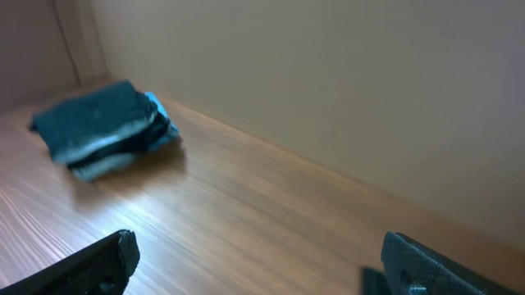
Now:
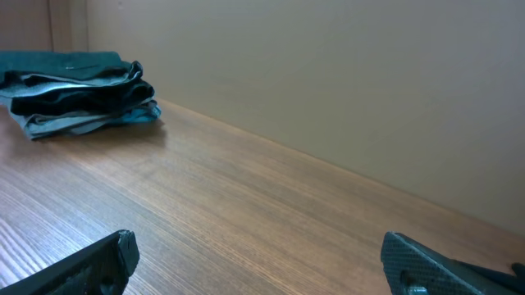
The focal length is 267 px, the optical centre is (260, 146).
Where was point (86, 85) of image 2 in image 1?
[116, 137]
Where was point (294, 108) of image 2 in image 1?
[295, 123]
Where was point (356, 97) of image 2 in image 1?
[349, 120]
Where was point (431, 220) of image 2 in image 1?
[406, 228]
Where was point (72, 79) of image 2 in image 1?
[104, 132]
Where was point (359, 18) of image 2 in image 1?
[351, 53]
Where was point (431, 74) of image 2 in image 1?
[416, 108]
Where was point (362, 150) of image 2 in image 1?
[355, 162]
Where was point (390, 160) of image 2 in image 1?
[379, 171]
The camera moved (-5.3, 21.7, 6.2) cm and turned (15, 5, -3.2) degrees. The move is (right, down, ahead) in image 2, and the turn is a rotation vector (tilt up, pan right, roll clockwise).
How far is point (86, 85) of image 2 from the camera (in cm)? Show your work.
Match in image 1: (116, 137)
Lens distortion: small
Corrected for the turn = (116, 137) rotated by (-15, -5, 3.2) degrees = (79, 200)
Shift in y = 200 − 85 = 115 px
Pixels from centre = 200 − 146 = 54 px
Depth = (focal length × move down − pixels from centre × move ahead) ÷ shift = (267 × 21.7 − 54 × 6.2) ÷ 115 = (5793.9 − 334.8) ÷ 115 = 5459.1 ÷ 115 = 47.5 cm
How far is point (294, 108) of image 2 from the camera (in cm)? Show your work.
Match in image 1: (295, 123)
Lens distortion: small
Corrected for the turn = (295, 123) rotated by (-15, -5, 3.2) degrees = (271, 195)
Shift in y = 195 − 108 = 87 px
Pixels from centre = 195 − 146 = 49 px
Depth = (focal length × move down − pixels from centre × move ahead) ÷ shift = (267 × 21.7 − 49 × 6.2) ÷ 87 = (5793.9 − 303.8) ÷ 87 = 5490.1 ÷ 87 = 63.1 cm
